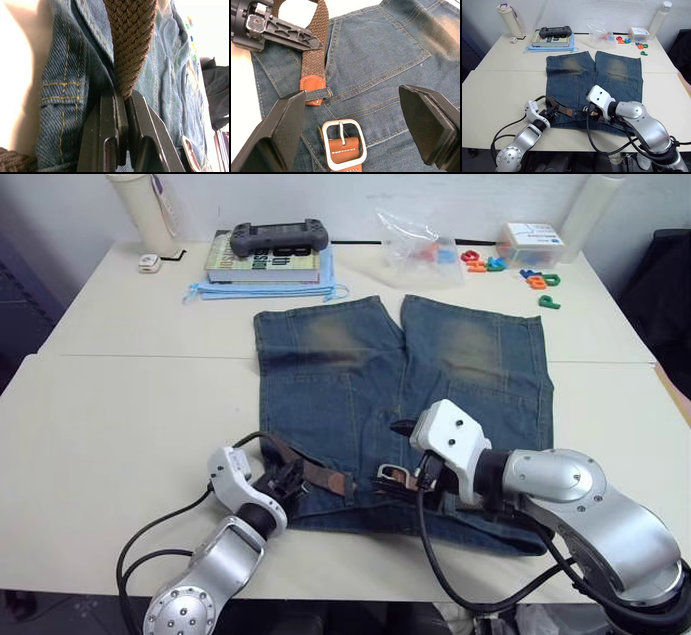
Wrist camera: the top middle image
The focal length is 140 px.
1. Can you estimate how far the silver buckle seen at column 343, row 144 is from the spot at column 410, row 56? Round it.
approximately 0.18 m
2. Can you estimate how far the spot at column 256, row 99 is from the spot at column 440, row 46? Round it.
approximately 0.30 m
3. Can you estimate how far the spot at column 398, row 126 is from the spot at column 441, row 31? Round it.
approximately 0.21 m
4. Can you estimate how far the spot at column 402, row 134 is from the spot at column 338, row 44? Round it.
approximately 0.16 m
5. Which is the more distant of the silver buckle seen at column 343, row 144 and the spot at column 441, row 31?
the spot at column 441, row 31
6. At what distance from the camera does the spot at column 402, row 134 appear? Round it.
approximately 0.16 m
